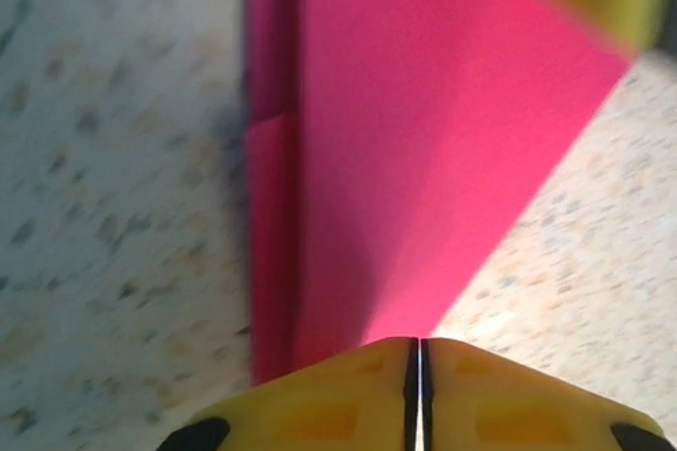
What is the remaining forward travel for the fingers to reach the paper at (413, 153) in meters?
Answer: 0.02 meters.
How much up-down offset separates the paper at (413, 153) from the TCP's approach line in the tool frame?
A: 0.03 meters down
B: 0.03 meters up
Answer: B: 0.03 meters up
